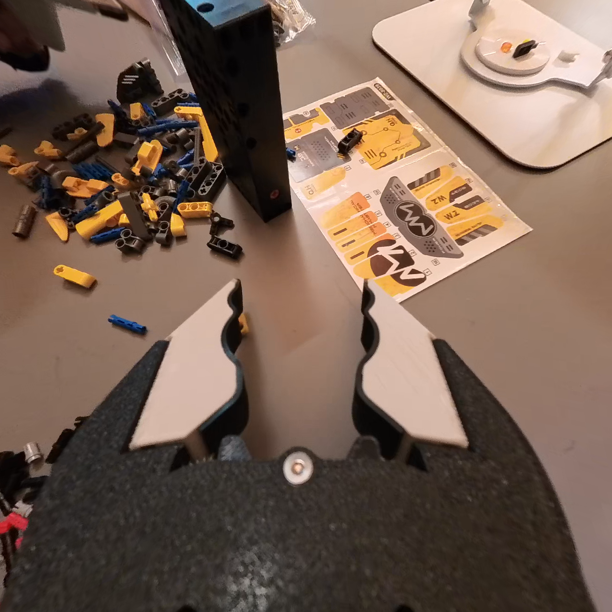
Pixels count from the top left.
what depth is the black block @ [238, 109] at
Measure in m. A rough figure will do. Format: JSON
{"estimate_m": 0.11}

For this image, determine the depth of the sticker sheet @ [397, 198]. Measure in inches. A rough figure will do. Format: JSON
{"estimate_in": 8}

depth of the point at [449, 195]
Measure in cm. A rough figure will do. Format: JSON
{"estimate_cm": 19}

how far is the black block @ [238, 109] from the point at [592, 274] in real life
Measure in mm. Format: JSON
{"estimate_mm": 233}

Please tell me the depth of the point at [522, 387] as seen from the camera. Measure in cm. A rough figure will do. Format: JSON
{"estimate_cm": 14}

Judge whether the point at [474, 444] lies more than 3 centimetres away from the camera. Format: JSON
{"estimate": true}

